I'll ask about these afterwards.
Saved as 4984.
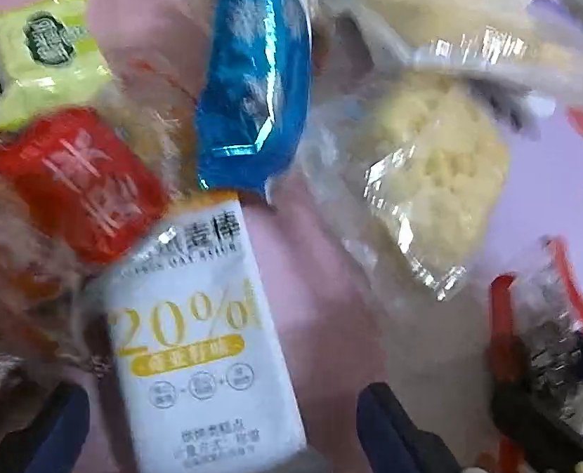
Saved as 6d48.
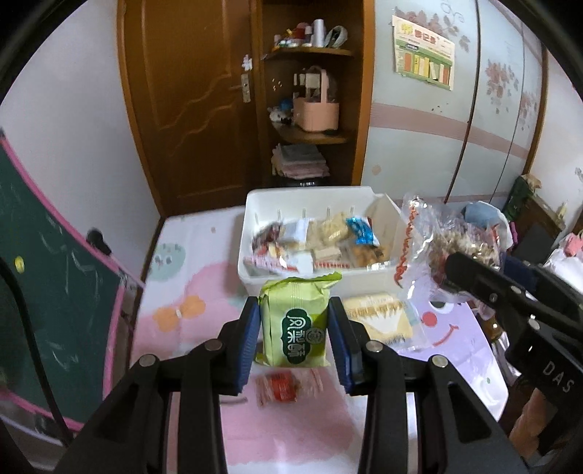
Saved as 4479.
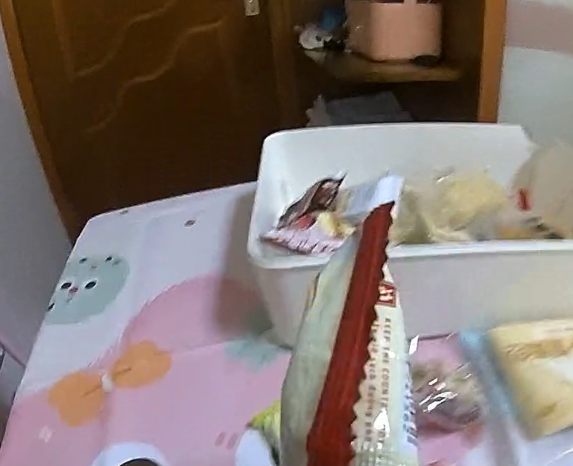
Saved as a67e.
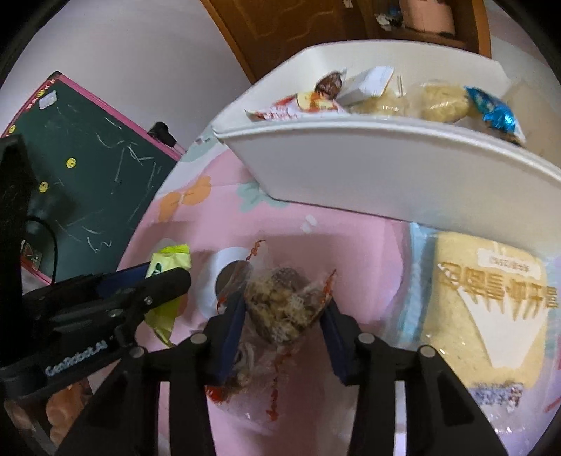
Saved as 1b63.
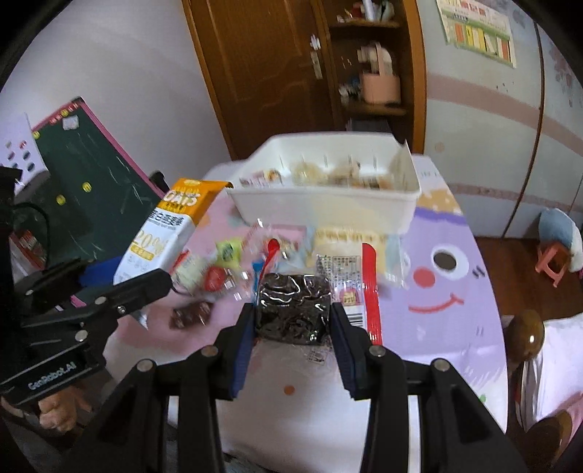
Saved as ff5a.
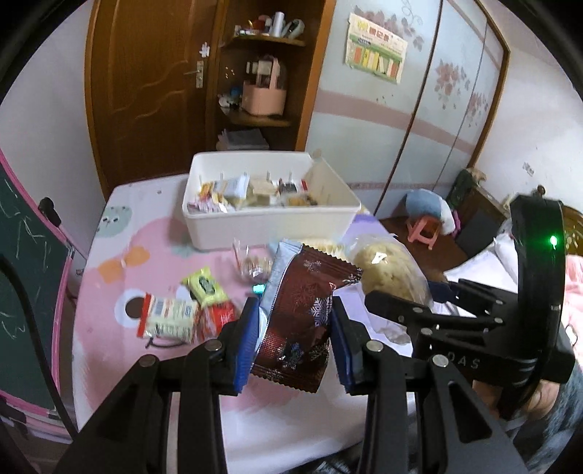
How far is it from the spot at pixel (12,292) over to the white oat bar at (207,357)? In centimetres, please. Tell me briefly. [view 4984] About 5.1 cm.
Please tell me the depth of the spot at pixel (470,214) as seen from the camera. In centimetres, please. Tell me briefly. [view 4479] 40.1 cm or so.
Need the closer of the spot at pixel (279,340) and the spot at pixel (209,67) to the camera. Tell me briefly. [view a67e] The spot at pixel (279,340), it seems.
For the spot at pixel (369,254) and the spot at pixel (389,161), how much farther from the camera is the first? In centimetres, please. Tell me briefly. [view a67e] 4.5 cm more distance.
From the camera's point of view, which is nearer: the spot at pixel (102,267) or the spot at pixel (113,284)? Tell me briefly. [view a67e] The spot at pixel (113,284) is closest.
